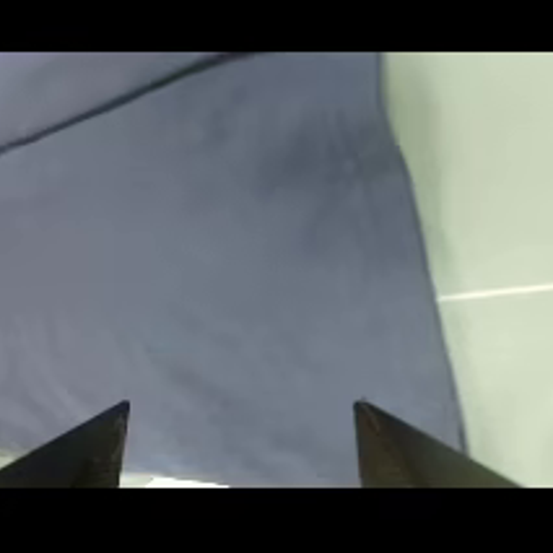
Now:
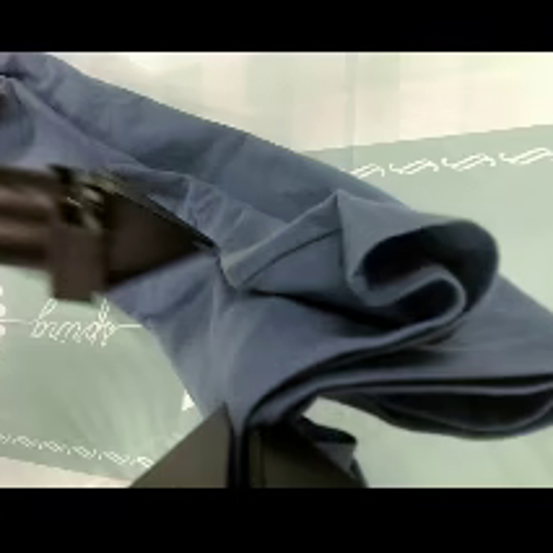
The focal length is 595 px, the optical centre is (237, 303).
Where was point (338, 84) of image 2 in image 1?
out of view
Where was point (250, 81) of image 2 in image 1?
out of view
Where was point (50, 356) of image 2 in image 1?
out of view
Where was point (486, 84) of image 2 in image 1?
out of view
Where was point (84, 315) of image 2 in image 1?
out of view
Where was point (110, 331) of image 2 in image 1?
out of view
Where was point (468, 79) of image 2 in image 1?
out of view
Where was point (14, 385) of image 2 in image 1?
out of view
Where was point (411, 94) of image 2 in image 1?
out of view
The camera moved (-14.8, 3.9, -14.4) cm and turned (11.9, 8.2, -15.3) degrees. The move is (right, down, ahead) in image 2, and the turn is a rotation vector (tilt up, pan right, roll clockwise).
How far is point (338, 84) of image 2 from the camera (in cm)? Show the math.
In image 1: out of view, so can't triangulate
Estimated depth: about 42.6 cm
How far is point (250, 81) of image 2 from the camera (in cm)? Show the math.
In image 1: out of view, so can't triangulate
Estimated depth: about 45.7 cm
